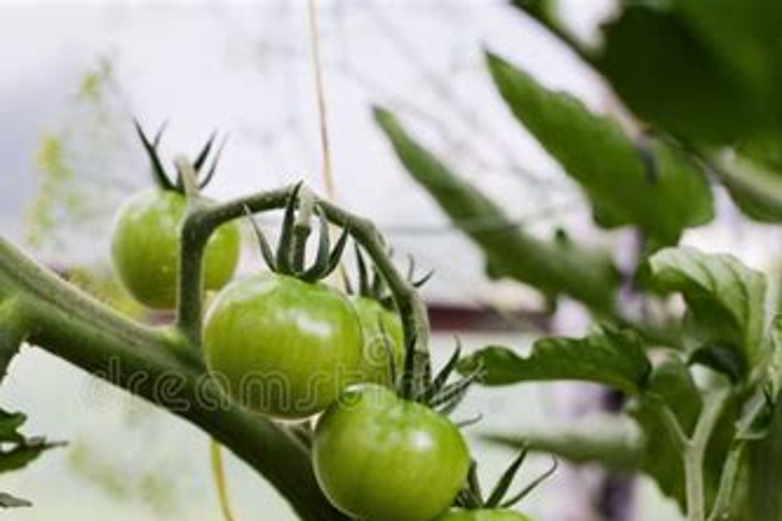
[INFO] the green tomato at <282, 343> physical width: 0.042 m.
